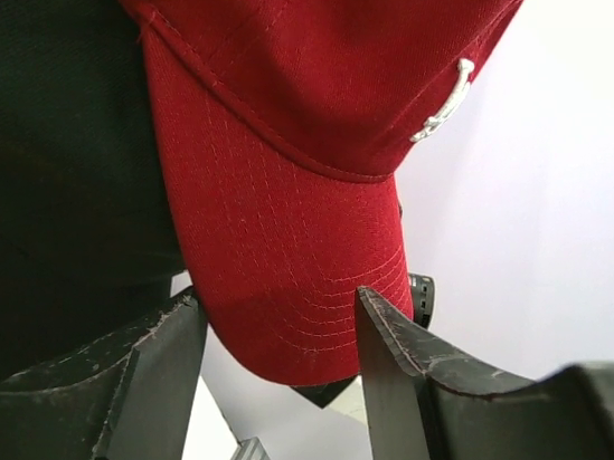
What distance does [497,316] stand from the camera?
2.409ft

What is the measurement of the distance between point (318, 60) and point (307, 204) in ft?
0.142

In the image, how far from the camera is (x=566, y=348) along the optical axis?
28.34 inches

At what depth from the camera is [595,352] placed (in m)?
0.711

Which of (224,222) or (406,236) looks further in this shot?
(406,236)

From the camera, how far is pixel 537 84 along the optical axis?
2.197 ft

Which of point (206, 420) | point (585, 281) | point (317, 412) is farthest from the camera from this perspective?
point (317, 412)

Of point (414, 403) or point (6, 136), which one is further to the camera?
point (6, 136)

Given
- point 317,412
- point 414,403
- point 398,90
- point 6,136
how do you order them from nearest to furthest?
1. point 414,403
2. point 6,136
3. point 398,90
4. point 317,412

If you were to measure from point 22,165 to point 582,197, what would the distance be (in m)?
0.752

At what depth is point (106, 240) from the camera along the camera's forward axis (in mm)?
140

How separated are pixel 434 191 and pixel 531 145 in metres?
0.158

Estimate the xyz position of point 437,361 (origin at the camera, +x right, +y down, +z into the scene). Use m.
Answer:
(0.024, 0.024, 0.081)

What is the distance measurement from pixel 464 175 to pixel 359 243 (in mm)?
605

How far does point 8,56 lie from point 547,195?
73.5 cm

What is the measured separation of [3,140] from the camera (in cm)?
10.9

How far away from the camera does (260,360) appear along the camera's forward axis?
151 millimetres

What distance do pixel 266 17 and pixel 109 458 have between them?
0.103 meters

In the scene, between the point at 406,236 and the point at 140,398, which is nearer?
the point at 140,398

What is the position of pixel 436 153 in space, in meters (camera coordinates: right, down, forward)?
(0.208, -0.123, 0.715)

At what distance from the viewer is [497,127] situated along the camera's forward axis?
2.263ft

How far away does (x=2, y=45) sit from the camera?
3.93 inches

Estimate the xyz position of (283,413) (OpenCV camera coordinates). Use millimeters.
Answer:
(-46, 363, 850)
